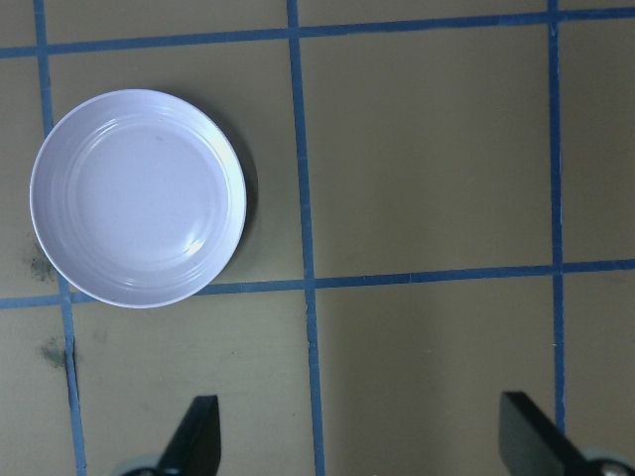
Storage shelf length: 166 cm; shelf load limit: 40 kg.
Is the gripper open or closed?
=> It is open.
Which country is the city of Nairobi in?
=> Kenya
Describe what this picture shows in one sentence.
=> A round, pale plate sits on a tan surface marked with a grid of dark blue lines, with dark gripper fingers at the bottom edge.
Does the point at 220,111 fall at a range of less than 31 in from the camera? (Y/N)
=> Y
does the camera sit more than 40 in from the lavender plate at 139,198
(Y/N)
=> N
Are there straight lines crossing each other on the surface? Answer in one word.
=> Yes
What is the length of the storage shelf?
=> 166 cm
